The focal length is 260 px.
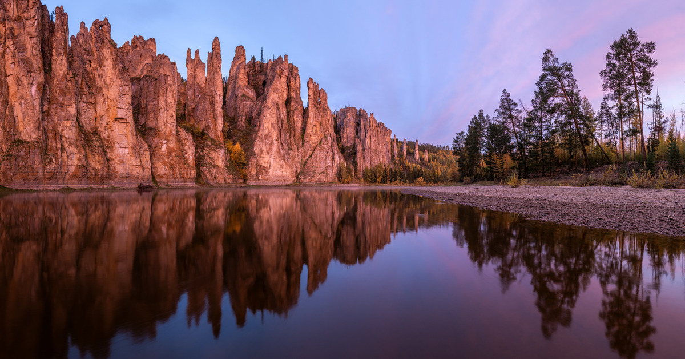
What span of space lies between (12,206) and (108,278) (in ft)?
77.5

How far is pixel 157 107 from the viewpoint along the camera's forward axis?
58375 mm

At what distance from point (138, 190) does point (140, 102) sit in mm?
26835

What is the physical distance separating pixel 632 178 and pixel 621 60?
15.2 m

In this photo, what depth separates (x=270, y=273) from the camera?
6.46 metres

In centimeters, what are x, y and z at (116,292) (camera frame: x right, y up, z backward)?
(-450, -224, -513)

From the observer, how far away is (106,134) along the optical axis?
156 ft

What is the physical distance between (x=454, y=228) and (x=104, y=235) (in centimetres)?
1499

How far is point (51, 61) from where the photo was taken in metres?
43.7

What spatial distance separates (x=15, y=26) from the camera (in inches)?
1576

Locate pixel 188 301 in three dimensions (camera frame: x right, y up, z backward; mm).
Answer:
(-2908, -2296, -4863)

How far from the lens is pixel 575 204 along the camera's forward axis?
642 inches

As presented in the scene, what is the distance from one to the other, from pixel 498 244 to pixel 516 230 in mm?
2840

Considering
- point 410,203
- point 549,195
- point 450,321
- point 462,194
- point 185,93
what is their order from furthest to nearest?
point 185,93 → point 462,194 → point 410,203 → point 549,195 → point 450,321

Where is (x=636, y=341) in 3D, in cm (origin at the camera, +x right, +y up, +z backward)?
(405, -223, -356)

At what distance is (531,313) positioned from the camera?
174 inches

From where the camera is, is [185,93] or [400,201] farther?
[185,93]

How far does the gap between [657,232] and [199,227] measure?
1873 centimetres

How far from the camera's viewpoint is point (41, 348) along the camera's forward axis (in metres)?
3.31

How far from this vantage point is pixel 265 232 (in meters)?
11.1

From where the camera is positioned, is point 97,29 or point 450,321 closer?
point 450,321

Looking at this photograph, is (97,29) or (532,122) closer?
(532,122)

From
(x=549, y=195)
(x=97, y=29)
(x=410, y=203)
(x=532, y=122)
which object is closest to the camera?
(x=549, y=195)
